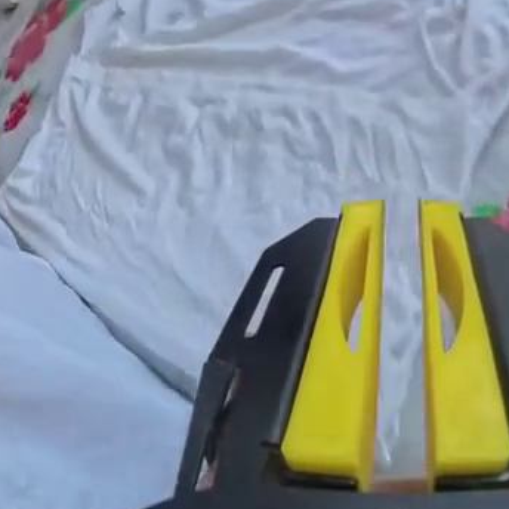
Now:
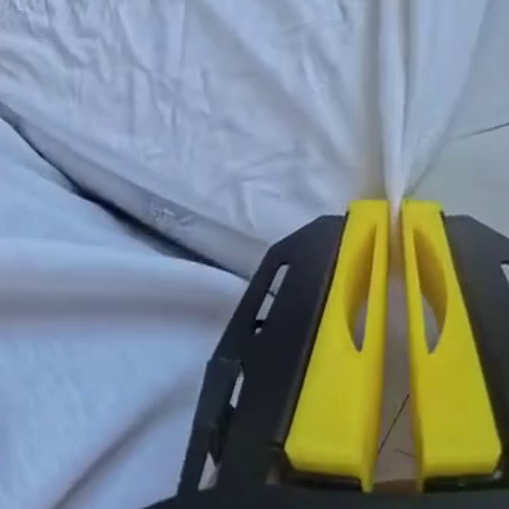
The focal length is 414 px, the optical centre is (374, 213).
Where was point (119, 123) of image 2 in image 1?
[164, 320]
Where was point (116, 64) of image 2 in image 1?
[162, 275]
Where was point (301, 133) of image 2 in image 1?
hidden
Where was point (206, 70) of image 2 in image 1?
[227, 291]
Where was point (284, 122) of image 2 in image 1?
hidden
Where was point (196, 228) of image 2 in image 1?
hidden
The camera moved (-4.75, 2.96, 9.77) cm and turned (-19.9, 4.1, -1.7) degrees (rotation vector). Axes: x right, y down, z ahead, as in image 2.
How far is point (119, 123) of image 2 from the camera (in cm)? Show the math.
Match in image 1: (164, 320)
Lens distortion: too large to triangulate
Depth by eye ≈ 23.7 cm
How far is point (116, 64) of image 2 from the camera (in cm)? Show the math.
Match in image 1: (162, 275)
Lens distortion: too large to triangulate
Depth by eye ≈ 23.7 cm
